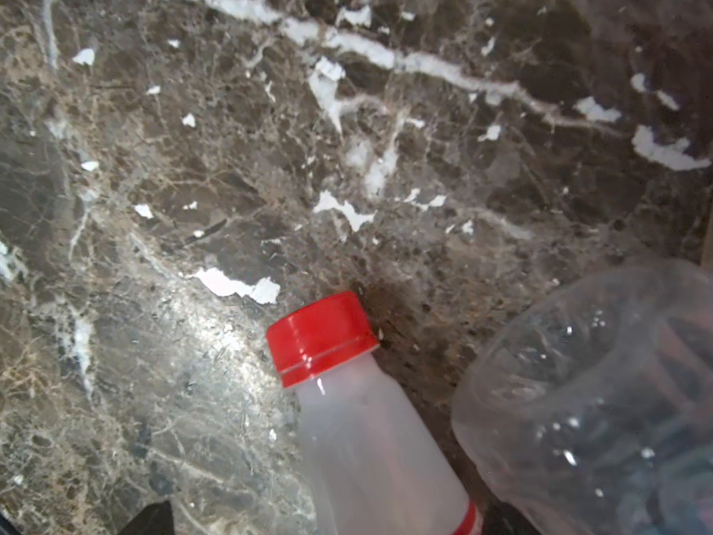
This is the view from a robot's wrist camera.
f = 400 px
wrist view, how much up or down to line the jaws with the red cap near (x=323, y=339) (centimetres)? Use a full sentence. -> The tool-frame vertical offset from the gripper line to the red cap near (x=323, y=339) comes out to 3.1 centimetres up.
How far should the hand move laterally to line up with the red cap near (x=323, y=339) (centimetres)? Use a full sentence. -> In the left-right direction, the red cap near (x=323, y=339) is displaced from the claw by 0.1 centimetres right.
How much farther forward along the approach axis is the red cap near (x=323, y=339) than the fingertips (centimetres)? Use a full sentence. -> The gripper's remaining advance to be level with the red cap near (x=323, y=339) is 2.8 centimetres.
